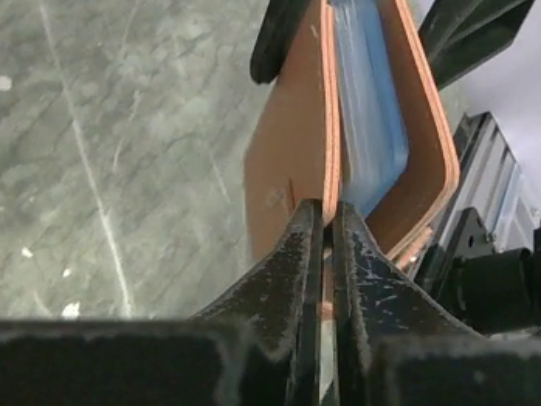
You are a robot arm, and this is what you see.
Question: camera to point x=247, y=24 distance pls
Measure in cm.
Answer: Roughly 38.3 cm.

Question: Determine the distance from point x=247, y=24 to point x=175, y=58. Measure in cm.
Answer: About 7.6 cm apart.

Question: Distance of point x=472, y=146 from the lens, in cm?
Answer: Roughly 65.6 cm from the viewpoint.

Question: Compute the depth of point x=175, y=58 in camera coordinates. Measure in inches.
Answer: The depth is 12.9 in.

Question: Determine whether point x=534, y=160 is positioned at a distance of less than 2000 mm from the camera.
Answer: Yes

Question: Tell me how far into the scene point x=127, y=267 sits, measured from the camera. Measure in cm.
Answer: It's 27.4 cm away.

